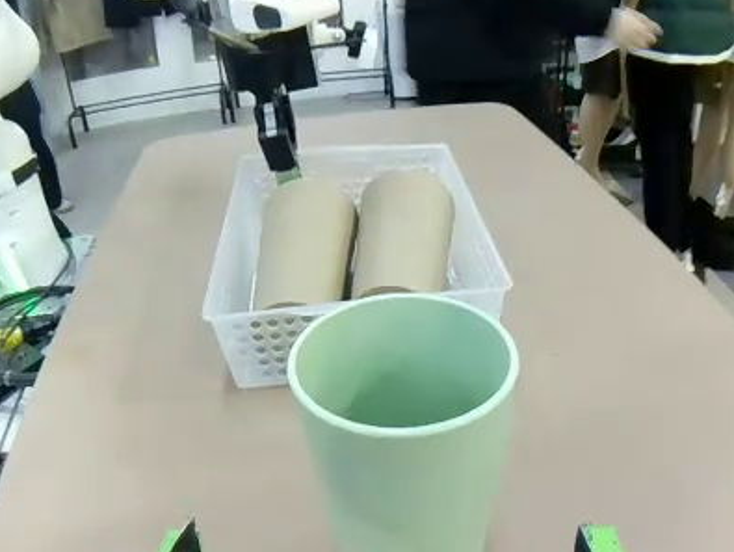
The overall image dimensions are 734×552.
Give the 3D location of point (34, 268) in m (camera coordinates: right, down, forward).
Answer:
(-0.476, -0.019, 0.891)

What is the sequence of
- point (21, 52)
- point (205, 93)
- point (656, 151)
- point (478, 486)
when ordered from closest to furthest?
1. point (478, 486)
2. point (21, 52)
3. point (656, 151)
4. point (205, 93)

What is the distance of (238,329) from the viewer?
0.445 metres

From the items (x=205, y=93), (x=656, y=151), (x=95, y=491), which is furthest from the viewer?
(x=205, y=93)

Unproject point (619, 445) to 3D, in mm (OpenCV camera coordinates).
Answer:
(165, 108, 410)

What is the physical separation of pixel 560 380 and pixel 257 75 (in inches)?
14.52

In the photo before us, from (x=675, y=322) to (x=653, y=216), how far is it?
1.737 metres

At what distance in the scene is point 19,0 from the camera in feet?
10.729

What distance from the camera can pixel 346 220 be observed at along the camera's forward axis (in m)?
0.559

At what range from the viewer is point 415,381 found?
30.0cm

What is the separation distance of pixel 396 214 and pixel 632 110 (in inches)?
67.39

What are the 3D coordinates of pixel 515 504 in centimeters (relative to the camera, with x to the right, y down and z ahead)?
(8.8, 13.4, 37.7)

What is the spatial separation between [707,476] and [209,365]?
1.214 feet

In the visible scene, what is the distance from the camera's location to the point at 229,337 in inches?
17.71

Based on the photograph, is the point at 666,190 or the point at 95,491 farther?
the point at 666,190

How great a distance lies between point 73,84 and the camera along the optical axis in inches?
153.15

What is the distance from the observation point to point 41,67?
11.810ft

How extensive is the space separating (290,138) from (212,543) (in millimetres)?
380

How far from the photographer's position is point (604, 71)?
2191 millimetres

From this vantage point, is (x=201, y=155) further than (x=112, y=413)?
Yes

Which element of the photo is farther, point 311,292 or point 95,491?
point 311,292

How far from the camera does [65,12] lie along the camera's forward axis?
3502 millimetres

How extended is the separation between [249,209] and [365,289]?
0.701 feet
